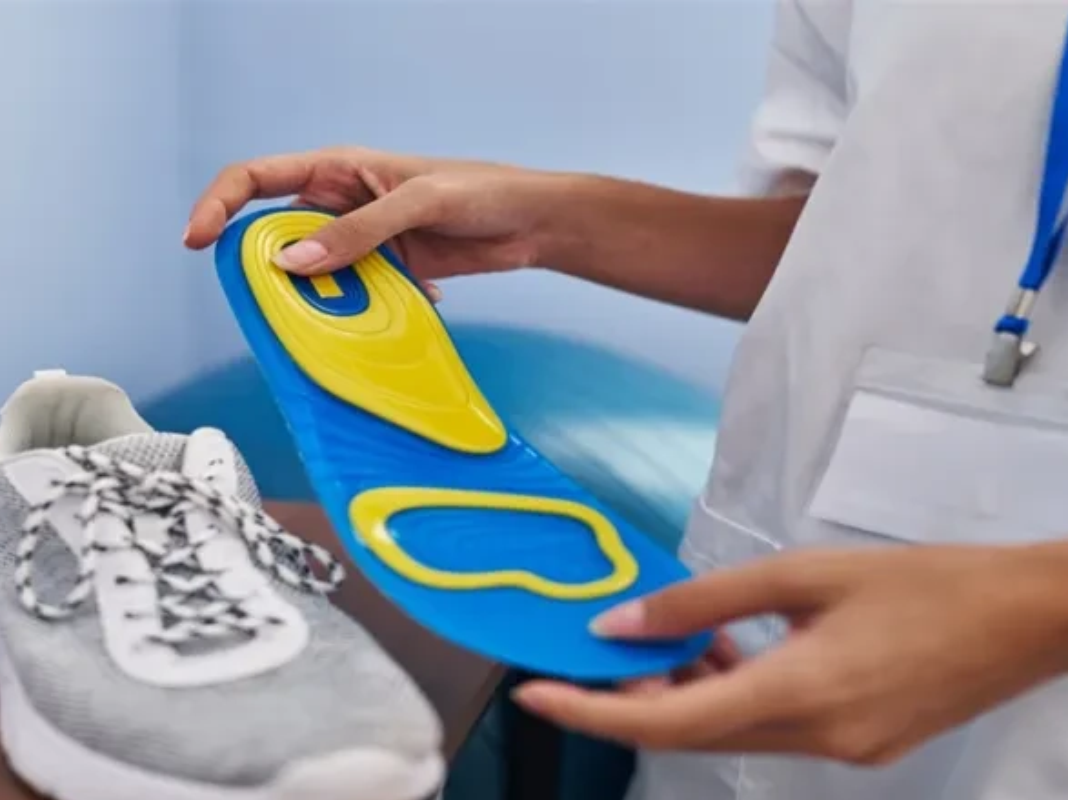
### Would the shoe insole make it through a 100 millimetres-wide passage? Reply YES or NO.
YES

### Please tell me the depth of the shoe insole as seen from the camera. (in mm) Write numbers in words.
six hundred thirty-three millimetres

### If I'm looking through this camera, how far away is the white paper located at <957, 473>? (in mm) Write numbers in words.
six hundred thirty-four millimetres

